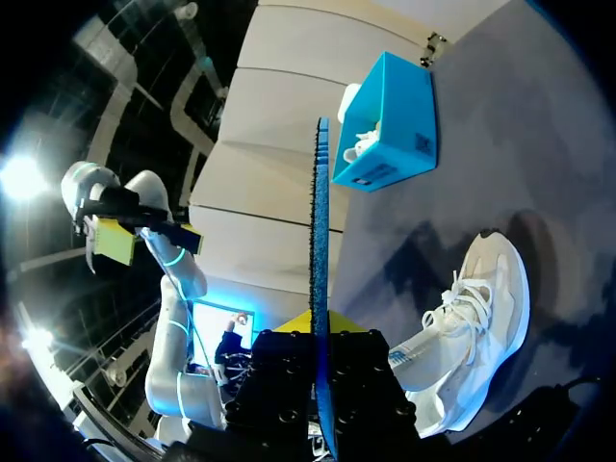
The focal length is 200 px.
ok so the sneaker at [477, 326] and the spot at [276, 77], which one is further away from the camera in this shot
spot at [276, 77]
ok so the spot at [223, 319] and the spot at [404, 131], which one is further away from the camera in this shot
spot at [223, 319]
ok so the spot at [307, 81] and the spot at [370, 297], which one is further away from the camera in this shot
spot at [307, 81]
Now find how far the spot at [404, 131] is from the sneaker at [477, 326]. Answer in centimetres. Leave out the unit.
35
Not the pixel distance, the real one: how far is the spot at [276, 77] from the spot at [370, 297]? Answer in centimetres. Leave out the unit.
198
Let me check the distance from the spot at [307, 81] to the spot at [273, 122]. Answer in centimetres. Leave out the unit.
53
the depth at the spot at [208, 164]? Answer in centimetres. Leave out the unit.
158
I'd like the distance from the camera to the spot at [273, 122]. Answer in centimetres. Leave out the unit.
166
